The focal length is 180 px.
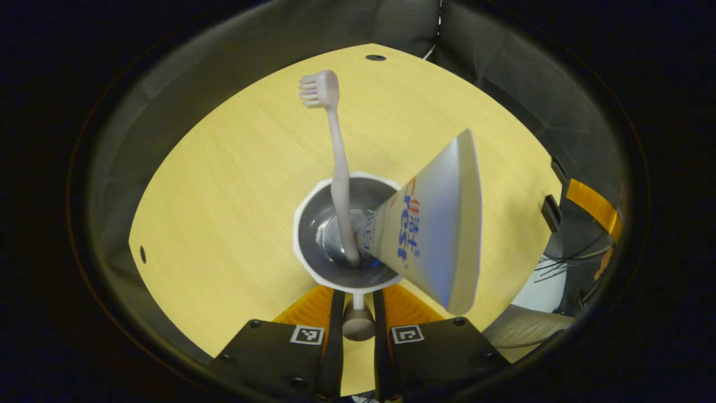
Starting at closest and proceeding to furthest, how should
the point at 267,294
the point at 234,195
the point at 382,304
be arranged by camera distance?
the point at 382,304 < the point at 267,294 < the point at 234,195

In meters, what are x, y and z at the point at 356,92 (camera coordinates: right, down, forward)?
(-0.003, -0.250, 0.286)

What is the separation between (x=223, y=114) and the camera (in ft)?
0.87

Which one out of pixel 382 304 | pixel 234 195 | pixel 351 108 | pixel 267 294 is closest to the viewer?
pixel 382 304

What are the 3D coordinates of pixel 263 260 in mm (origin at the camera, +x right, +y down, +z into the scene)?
(-117, 80, 187)

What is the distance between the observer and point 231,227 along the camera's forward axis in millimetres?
198

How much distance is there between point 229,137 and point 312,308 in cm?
33.4

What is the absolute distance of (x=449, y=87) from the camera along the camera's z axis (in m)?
0.32

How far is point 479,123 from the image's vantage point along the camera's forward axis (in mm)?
276

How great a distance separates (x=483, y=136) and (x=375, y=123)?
219 mm

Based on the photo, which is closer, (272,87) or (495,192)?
(495,192)

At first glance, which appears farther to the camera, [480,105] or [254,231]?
[480,105]

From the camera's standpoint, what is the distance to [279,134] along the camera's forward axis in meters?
0.24

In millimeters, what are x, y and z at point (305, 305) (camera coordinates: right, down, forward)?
(-32, 71, 88)

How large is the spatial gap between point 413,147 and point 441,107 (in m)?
0.16

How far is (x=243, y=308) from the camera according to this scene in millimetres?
166

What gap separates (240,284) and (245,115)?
342 millimetres

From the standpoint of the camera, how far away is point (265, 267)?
184 mm

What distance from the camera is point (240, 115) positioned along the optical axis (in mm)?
260

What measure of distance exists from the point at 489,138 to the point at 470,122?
54mm

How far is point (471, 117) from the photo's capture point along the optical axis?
28.0 cm

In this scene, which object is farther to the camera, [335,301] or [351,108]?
[351,108]

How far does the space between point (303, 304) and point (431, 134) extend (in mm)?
301
